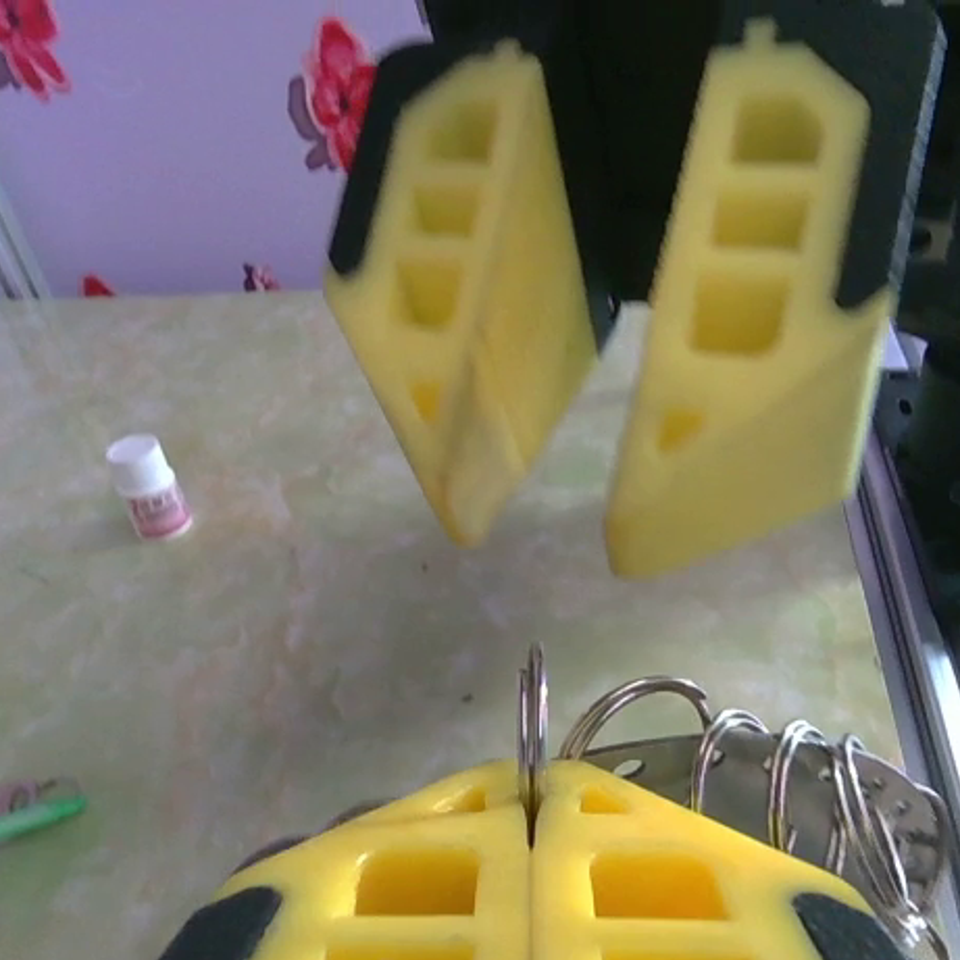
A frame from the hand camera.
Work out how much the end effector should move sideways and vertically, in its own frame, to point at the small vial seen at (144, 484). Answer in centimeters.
left by 19.5 centimeters / down by 11.9 centimeters
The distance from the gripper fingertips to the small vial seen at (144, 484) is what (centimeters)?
approx 36.6 centimeters
